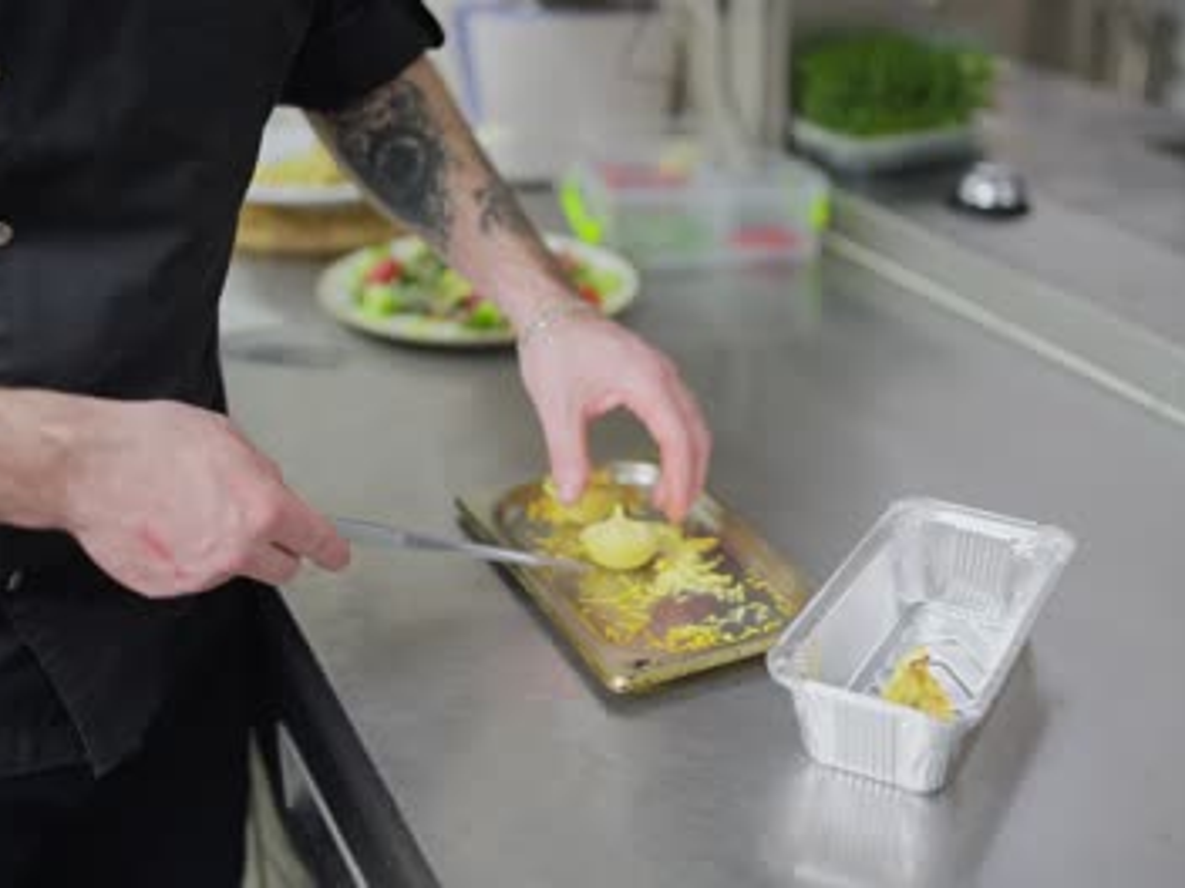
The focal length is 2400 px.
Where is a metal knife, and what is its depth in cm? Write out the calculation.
Position in the image: (446, 546)
Edge pixels: (334, 526), (587, 566)
Span in the image = sqrt((587 - 334)^2 + (566 - 526)^2) = 256 px
Real span: about 15.2 cm
Depth = focal length * real span / span in the image = 2400 * 15.2 / 256 = 142.5 cm
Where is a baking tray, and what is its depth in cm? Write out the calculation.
Position in the image: (648, 647)
Edge pixels: (459, 523), (786, 623)
Span in the image = sqrt((786 - 459)^2 + (623 - 523)^2) = 342 px
Real span: about 21.0 cm
Depth = focal length * real span / span in the image = 2400 * 21.0 / 342 = 147.4 cm
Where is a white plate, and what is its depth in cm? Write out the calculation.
Position in the image: (446, 327)
Edge pixels: (321, 307), (637, 284)
Span in the image = sqrt((637 - 321)^2 + (307 - 284)^2) = 317 px
Real span: about 25.4 cm
Depth = focal length * real span / span in the image = 2400 * 25.4 / 317 = 192.3 cm
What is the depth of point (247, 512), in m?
1.283
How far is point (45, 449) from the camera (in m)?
1.283
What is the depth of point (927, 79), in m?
2.137
